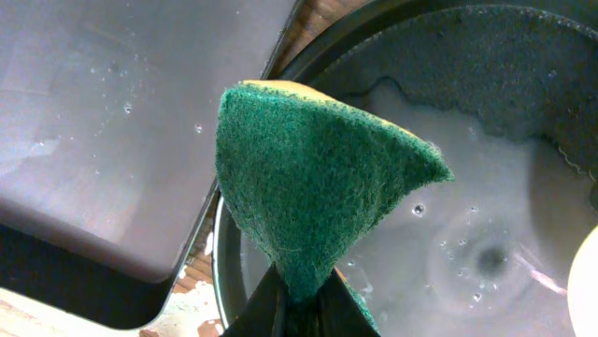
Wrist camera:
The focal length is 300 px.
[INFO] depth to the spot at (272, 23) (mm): 189
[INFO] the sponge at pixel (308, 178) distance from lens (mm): 71
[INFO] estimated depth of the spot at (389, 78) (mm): 194
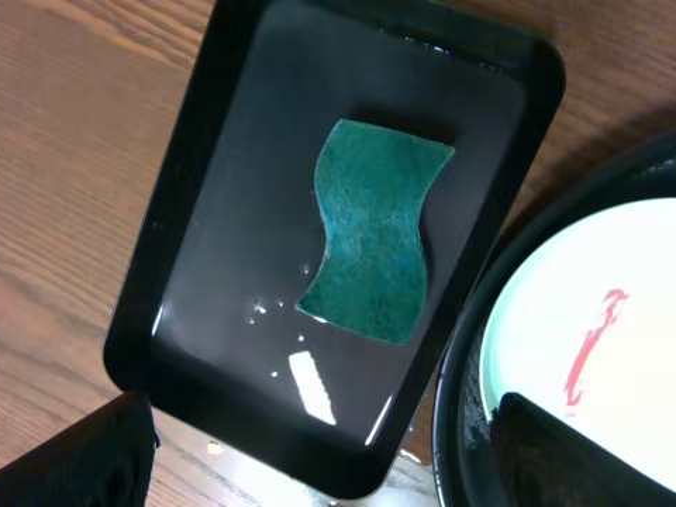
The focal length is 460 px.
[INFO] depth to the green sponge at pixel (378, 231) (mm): 255
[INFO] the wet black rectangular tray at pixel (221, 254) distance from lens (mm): 300
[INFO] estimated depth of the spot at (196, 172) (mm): 286
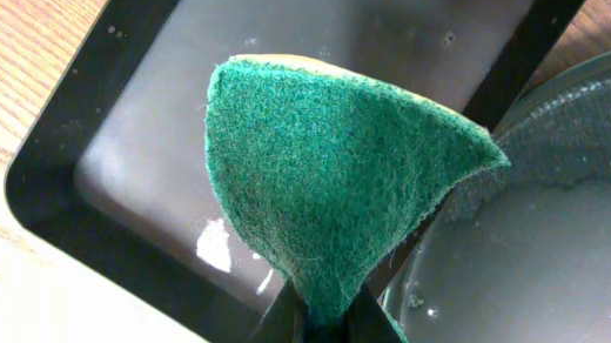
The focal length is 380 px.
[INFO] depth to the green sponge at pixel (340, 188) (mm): 73
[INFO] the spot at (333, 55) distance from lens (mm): 215
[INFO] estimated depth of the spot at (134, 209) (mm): 230
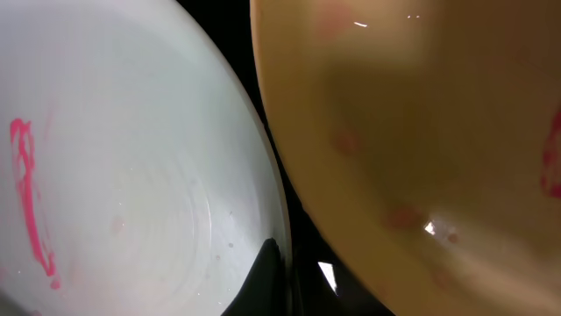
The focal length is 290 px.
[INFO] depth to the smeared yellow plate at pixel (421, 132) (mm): 78
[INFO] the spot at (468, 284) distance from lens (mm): 86
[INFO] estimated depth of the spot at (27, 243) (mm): 133
